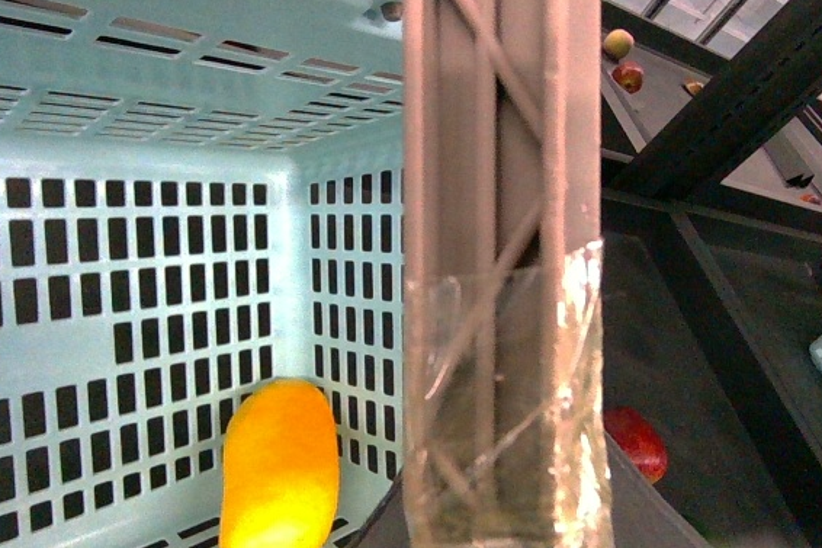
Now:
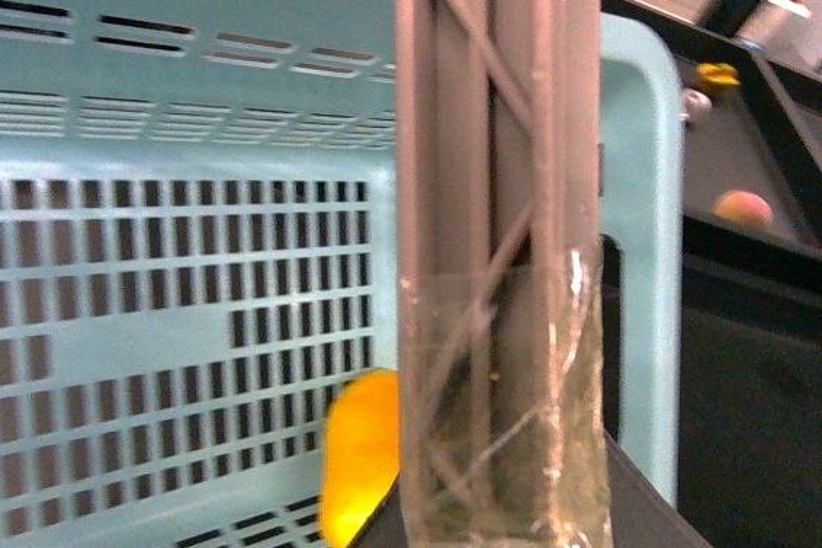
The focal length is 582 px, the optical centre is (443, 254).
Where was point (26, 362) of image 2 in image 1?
out of view
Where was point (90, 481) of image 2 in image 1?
out of view
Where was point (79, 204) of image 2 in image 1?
out of view
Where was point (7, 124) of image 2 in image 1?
out of view
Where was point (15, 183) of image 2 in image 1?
out of view
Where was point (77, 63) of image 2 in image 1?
out of view
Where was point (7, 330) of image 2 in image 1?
out of view
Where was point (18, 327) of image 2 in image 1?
out of view
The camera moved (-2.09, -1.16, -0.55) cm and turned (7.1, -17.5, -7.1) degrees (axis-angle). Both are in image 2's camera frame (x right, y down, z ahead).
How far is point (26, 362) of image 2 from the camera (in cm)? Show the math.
Same point in image 1: out of view, so can't triangulate
Depth by eye ≈ 26.6 cm
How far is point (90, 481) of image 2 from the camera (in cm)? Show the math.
Same point in image 1: out of view, so can't triangulate
Depth by eye ≈ 28.1 cm
